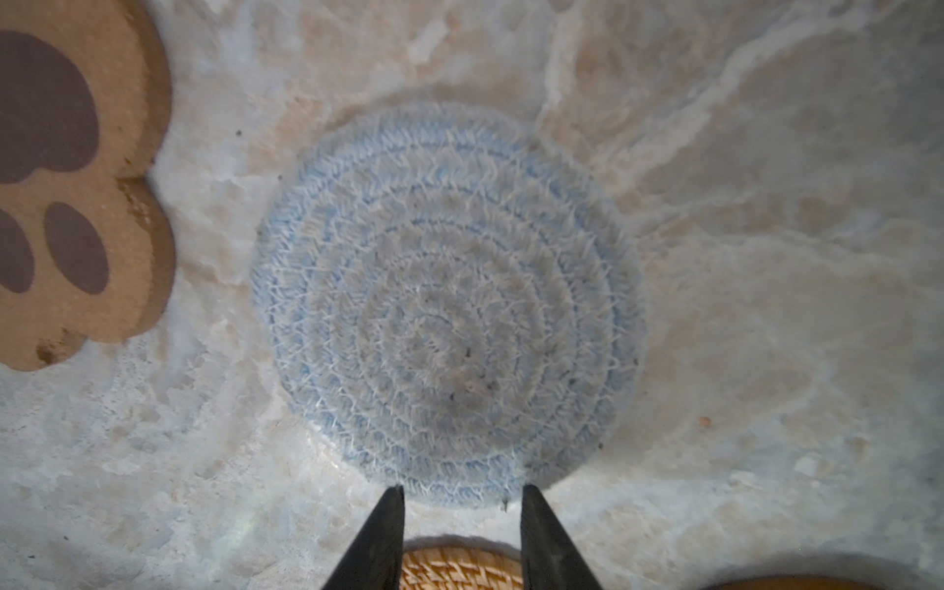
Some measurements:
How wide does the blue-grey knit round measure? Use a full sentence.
The true width of the blue-grey knit round is 0.116 m.
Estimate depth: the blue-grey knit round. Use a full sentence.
In this image, the depth of the blue-grey knit round is roughly 0.096 m.
